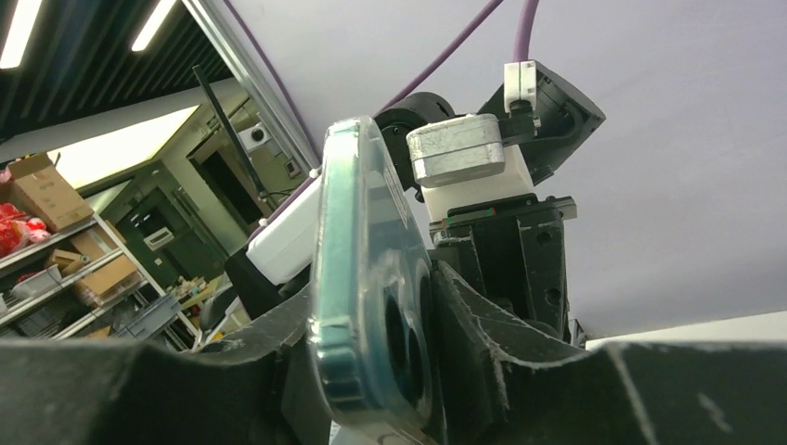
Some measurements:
What's the z-distance of the phone from the camera?
Answer: 7.7 cm from the camera.
